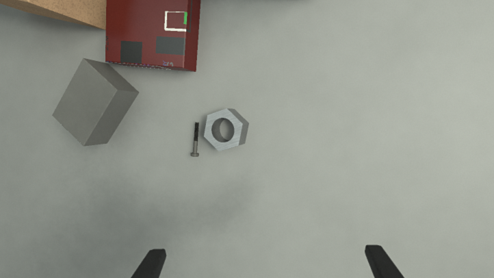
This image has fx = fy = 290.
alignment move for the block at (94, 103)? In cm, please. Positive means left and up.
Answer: (+15.0, +0.9)
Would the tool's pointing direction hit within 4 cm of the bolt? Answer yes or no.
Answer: no
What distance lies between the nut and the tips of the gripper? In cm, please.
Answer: 15.5
